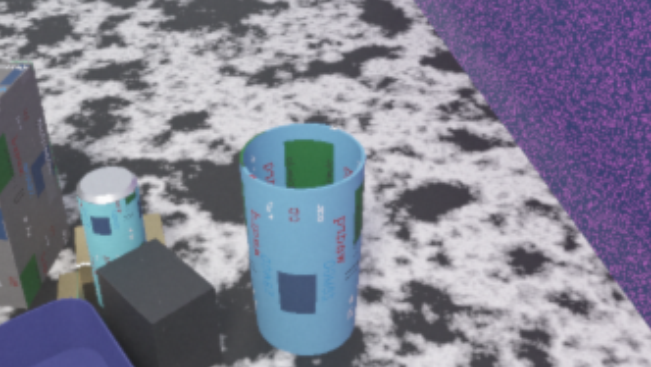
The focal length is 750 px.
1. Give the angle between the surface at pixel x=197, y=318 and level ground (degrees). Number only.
90
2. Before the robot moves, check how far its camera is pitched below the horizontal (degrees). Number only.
35
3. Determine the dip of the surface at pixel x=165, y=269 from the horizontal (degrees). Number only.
0
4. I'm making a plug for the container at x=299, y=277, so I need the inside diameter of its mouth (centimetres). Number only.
9
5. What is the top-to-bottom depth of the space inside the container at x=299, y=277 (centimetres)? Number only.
17
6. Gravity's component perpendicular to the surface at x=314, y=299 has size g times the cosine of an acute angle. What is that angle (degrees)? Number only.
88
